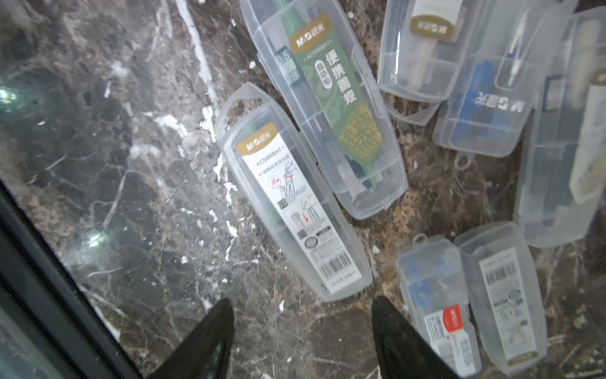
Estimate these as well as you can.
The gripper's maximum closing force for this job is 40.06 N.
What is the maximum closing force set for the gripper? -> The maximum closing force is set to 40.06 N.
distance camera the spot at (287, 287)
No need to be exact. -> 17 cm
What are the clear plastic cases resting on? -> They are resting on a dark, marble-patterned surface with pale veins.
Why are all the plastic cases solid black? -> They aren't; they're clear and see-through.
Work out how far the spot at (271, 151) is from the dark marble tabletop at pixel (114, 196). No need to be exact. -> 11 cm
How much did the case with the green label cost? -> Can't tell from the photo.
